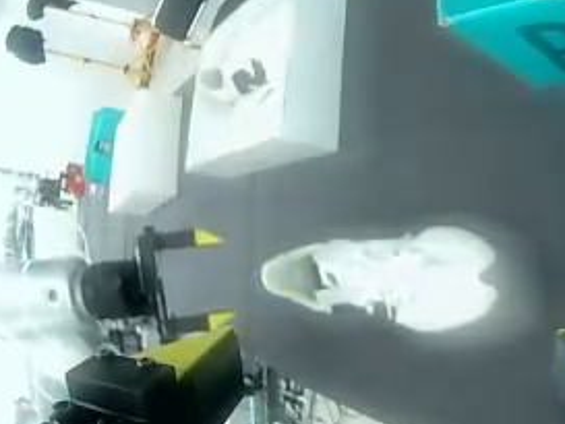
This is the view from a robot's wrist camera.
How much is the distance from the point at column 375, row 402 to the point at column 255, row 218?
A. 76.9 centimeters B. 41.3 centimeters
B.
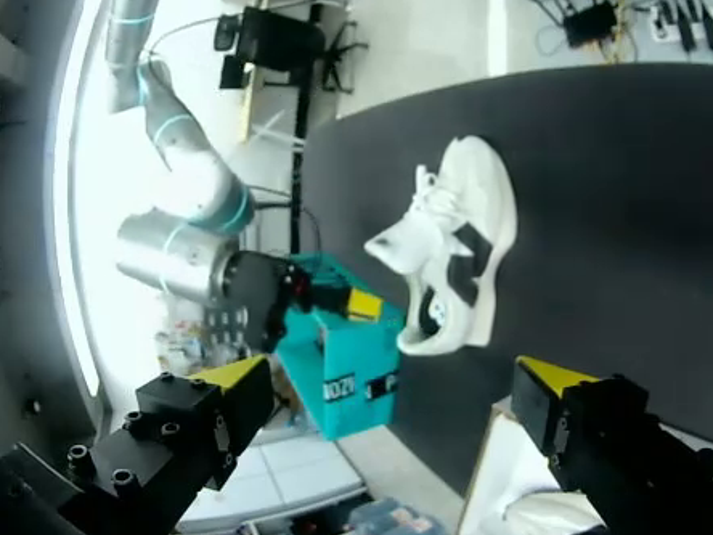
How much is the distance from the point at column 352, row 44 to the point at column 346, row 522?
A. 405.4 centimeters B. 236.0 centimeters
A.
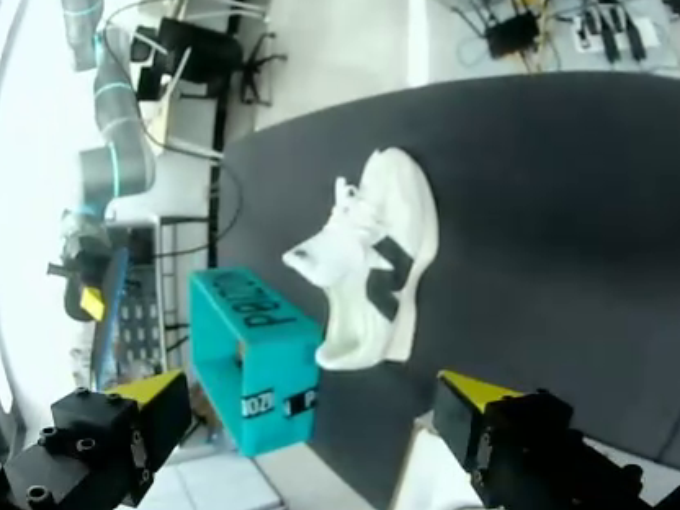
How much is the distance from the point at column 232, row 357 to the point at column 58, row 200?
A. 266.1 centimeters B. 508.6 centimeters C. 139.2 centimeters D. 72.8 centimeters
A.
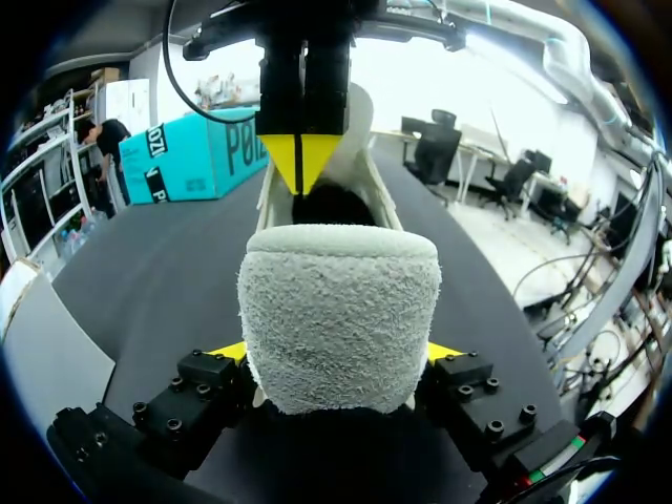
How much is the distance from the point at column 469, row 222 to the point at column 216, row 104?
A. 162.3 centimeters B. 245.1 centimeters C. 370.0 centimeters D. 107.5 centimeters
C.
